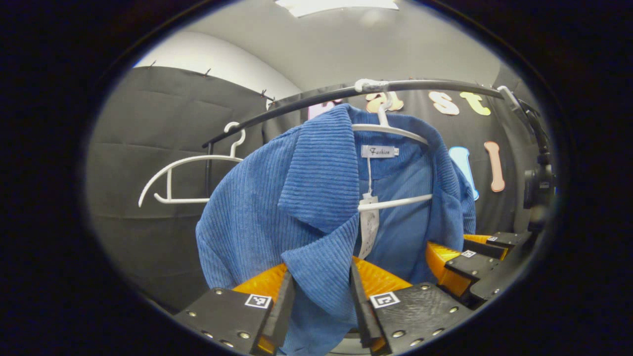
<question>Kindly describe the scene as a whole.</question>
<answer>A blue ribbed garment hangs on a white hanger from a dark rail, with another white hanger to its left. Black gripper parts with orange fingers and printed square markers reach in from the bottom and the right. Behind them is a dark backdrop with colourful letter shapes, beneath a pale ceiling with a bright light.</answer>
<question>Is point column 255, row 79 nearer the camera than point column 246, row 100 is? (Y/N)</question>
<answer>N.</answer>
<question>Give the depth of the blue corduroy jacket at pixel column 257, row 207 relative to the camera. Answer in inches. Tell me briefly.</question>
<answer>4.5 inches.</answer>
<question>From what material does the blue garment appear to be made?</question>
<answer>Ribbed fabric, apparently corduroy.</answer>
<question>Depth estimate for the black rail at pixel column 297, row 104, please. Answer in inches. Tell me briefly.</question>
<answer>Around 9.0 inches.</answer>
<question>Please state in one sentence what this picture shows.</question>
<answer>The picture shows a blue garment on a white hanger suspended from a rail, with black and orange gripper fingers in front of it.</answer>
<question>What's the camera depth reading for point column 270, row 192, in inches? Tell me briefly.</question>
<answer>Estimated at 4.7 inches.</answer>
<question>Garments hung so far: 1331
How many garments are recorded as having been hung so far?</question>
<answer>The record states that 1331 garments have been hung so far.</answer>
